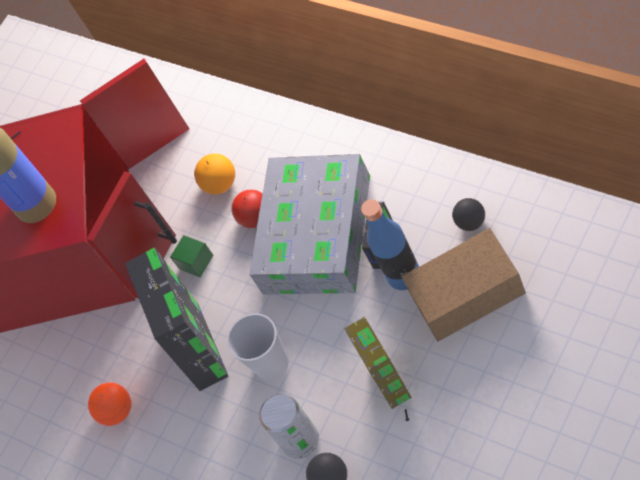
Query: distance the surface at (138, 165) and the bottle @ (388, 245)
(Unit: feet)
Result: 2.1
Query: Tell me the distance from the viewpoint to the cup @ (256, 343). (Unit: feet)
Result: 8.4
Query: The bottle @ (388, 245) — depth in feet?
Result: 8.0
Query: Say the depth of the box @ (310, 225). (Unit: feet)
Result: 8.5
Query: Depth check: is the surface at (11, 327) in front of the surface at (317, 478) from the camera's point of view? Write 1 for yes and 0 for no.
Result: 0
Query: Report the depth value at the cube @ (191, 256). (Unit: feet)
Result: 8.7
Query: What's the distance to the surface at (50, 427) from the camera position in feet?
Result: 8.6
